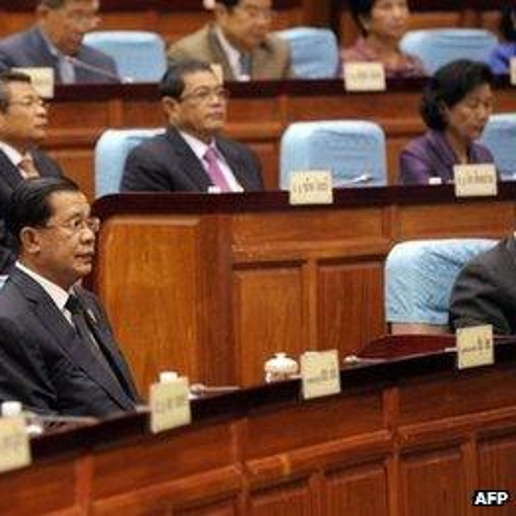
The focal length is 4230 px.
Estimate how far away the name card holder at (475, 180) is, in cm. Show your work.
Edge pixels: (453, 180), (498, 180)
Physical size: about 12.9 cm
Size in the image = 498 - 453 = 45 px
Distance = focal length * physical size / size in the image = 4230 * 12.9 / 45 = 1212.6 cm
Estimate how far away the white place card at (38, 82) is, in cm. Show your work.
Edge pixels: (12, 70), (53, 70)
Physical size: about 13.0 cm
Size in the image = 53 - 12 = 41 px
Distance = focal length * physical size / size in the image = 4230 * 13.0 / 41 = 1341.2 cm
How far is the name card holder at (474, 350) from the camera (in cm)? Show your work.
Edge pixels: (474, 326), (474, 367)
Physical size: about 9.1 cm
Size in the image = 367 - 326 = 41 px
Distance = focal length * physical size / size in the image = 4230 * 9.1 / 41 = 938.9 cm
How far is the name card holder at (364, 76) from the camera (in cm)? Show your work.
Edge pixels: (342, 76), (385, 76)
Physical size: about 15.1 cm
Size in the image = 385 - 342 = 43 px
Distance = focal length * physical size / size in the image = 4230 * 15.1 / 43 = 1485.4 cm
